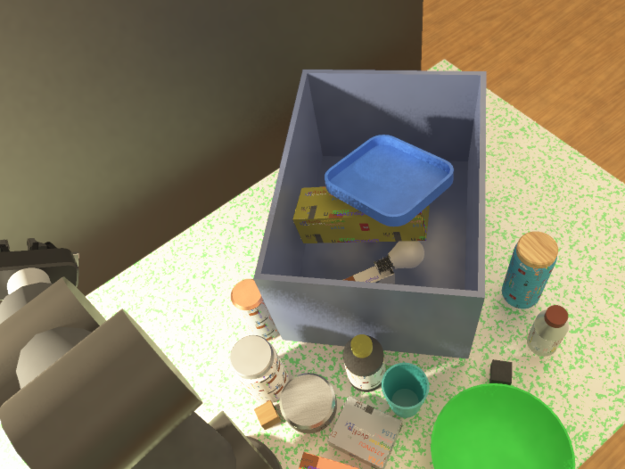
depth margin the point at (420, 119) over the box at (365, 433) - 18.8 cm
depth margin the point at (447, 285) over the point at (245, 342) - 14.2 cm
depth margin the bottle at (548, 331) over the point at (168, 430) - 34.5 cm
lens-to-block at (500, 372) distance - 85.0 cm
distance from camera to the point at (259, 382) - 81.0 cm
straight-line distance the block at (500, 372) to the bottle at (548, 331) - 9.4 cm
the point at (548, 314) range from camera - 80.8 cm
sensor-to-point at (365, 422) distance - 83.7 cm
